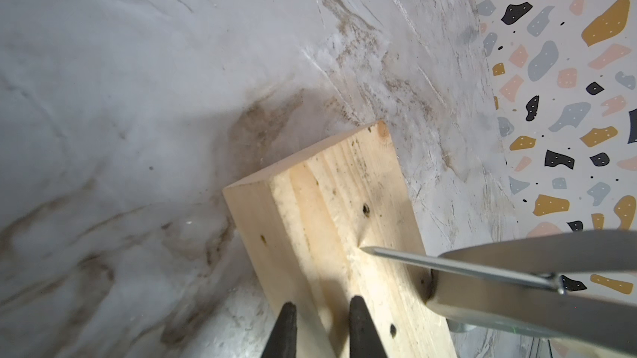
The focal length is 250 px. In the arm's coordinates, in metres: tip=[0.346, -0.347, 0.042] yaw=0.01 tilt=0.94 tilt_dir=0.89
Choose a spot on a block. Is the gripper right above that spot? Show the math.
Block: at (323, 204)
Where the gripper would land: (312, 315)
Error right in the picture ≈ -0.005 m, after correcting for the viewing angle (in raw pixels, the point is right of the landing spot)
Error up in the picture ≈ 0.038 m
Picture right, in the arm's axes = (cos(yaw), sin(yaw)) = (cos(0.01), sin(0.01)) = (1.000, 0.010)
Picture up, in the arm's axes = (-sin(yaw), cos(yaw)) = (-0.010, 1.000)
Move = error right × picture right + error up × picture up = -0.005 × (1.000, 0.010) + 0.038 × (-0.010, 1.000) = (-0.005, 0.038) m
Goal = tip + move = (0.346, -0.347) + (-0.005, 0.038) = (0.341, -0.309) m
Distance to move = √((-0.005)² + 0.038²) = 0.038 m
Lined up (within 0.02 m)? 0.038 ≥ 0.02, so no
